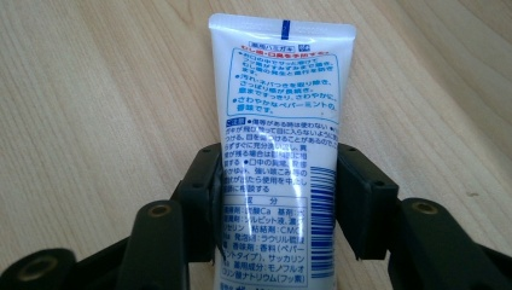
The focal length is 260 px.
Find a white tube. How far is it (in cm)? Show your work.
Position in the image: (278, 150)
Endpoints: (221, 151), (337, 151)
Span in pixels = 337 - 221 = 116 px
Actual span ≈ 3.6 cm
Depth = focal length · actual span / span in pixels = 260 · 3.6 / 116 = 8.1 cm
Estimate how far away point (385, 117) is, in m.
0.12
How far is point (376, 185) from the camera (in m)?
0.07
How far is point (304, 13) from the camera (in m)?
0.12
